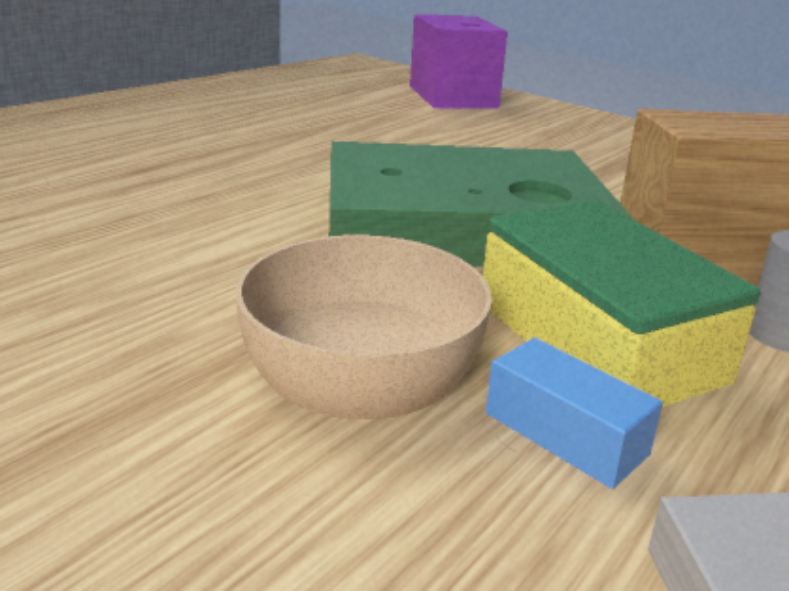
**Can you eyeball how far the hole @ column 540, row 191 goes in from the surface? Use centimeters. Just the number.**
0.6

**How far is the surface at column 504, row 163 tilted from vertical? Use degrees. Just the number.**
90

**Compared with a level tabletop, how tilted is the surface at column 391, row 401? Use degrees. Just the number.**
70

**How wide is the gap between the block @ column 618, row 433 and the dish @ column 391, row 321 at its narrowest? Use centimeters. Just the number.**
0.9

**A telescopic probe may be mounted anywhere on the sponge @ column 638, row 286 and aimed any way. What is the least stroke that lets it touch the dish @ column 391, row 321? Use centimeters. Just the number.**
1.7

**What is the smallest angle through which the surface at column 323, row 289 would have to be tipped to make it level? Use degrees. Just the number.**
69

